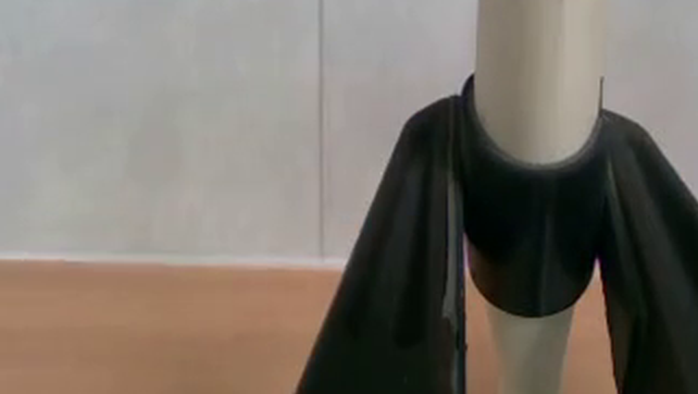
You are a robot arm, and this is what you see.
Input: How far back from the lens is point 255,142?
A: 141.0 cm
B: 67.7 cm
C: 32.5 cm
D: 15.6 cm
Output: B
Input: Find the depth of point 218,286.
A: 67.6 cm
B: 41.0 cm
Output: A
Input: distance from point 118,218 to point 44,288?
A: 4.4 cm
B: 6.5 cm
C: 9.6 cm
D: 14.3 cm
Output: C
